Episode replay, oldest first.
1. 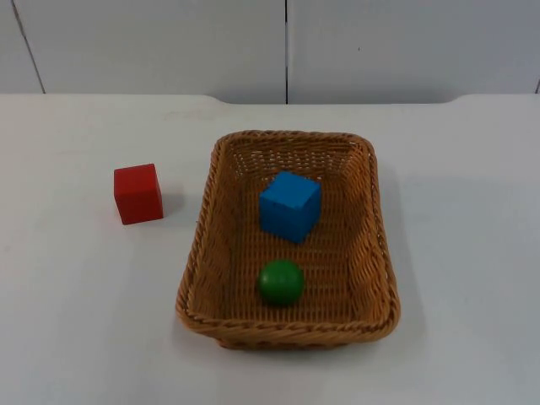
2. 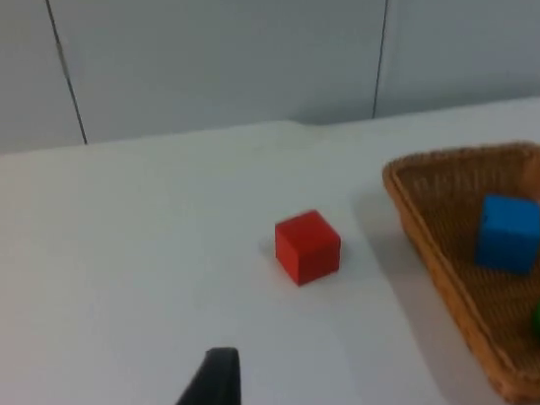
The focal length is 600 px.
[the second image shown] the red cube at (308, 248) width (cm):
6.8
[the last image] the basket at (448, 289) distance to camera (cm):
51.8
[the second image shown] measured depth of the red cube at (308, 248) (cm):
56.5
